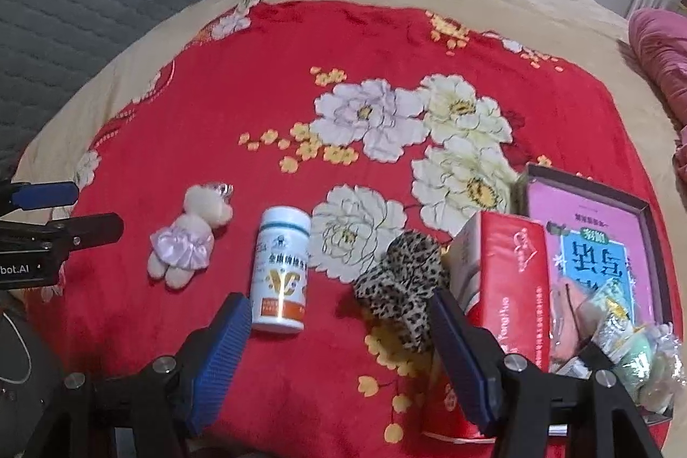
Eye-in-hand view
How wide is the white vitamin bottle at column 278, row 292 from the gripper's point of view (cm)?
approximately 4.8 cm
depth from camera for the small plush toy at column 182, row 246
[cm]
approximately 28.1 cm
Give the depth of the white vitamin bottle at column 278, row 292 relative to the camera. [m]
approximately 0.261 m
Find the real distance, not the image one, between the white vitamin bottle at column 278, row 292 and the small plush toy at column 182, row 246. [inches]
approximately 4.1 in
